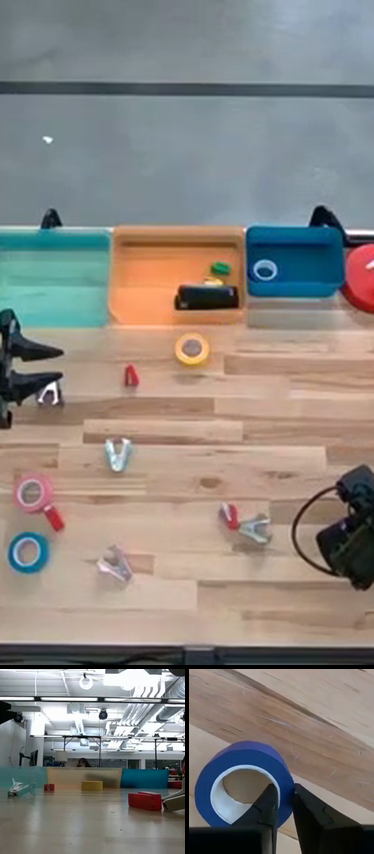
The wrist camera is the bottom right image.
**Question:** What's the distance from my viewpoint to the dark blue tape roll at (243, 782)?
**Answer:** 125 mm

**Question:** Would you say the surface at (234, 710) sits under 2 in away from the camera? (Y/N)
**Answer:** N

